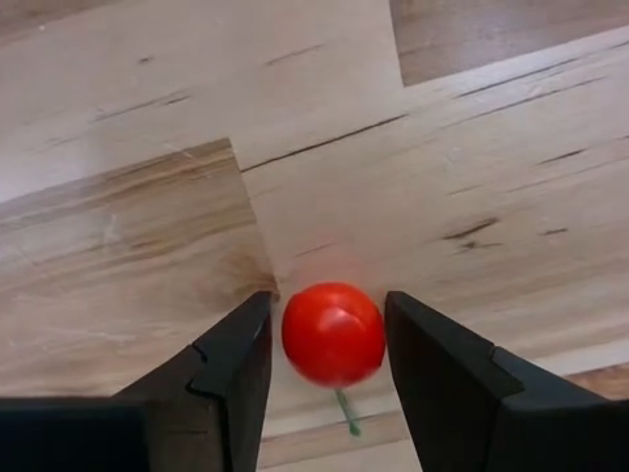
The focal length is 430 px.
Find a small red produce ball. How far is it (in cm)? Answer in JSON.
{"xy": [334, 328], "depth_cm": 10.0}
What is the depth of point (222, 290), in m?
0.110
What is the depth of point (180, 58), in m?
0.092
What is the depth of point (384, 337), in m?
0.106
